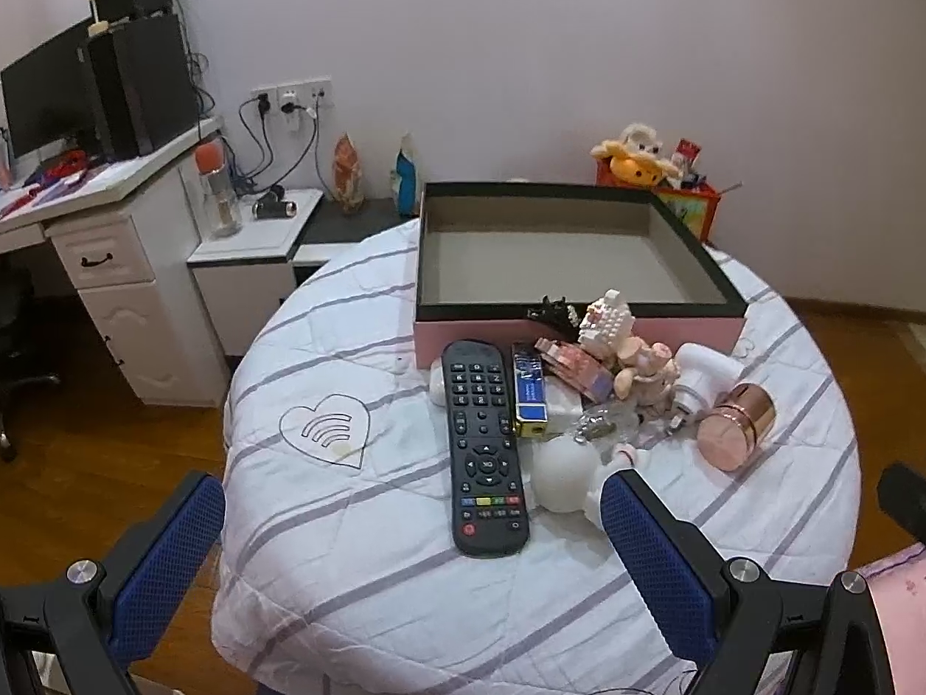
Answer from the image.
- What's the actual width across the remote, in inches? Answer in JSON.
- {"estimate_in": 1.7}
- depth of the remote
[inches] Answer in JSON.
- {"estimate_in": 10.9}
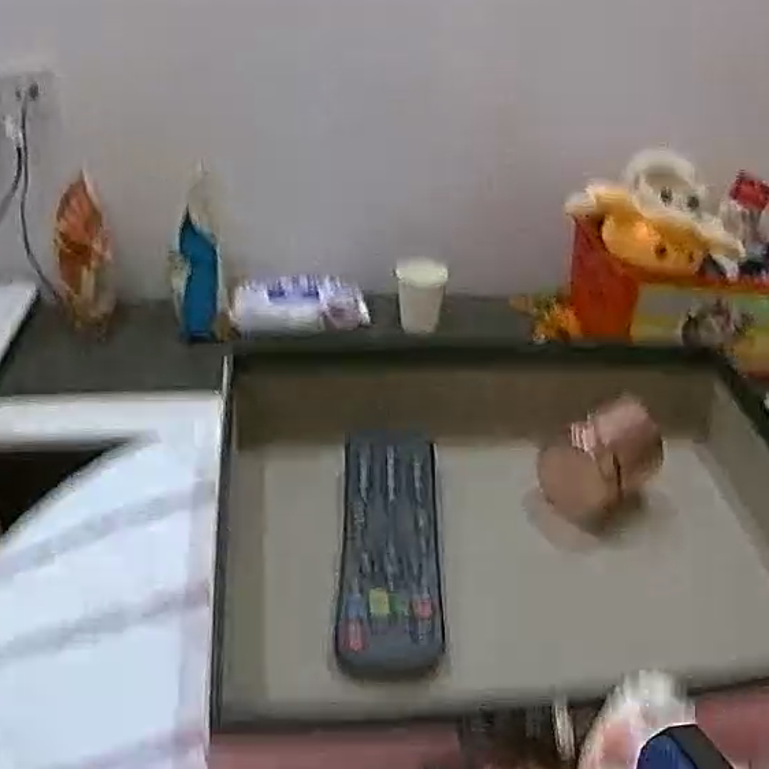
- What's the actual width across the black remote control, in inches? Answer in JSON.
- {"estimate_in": 1.8}
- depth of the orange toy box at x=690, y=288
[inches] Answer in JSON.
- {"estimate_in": 40.0}
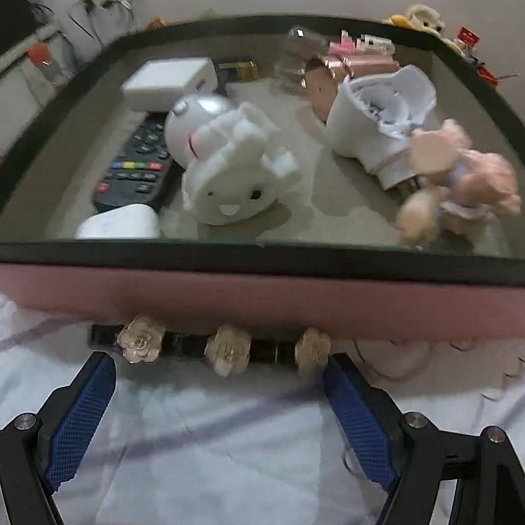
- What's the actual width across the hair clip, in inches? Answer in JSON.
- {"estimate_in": 0.6}
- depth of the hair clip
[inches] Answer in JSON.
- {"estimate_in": 4.2}
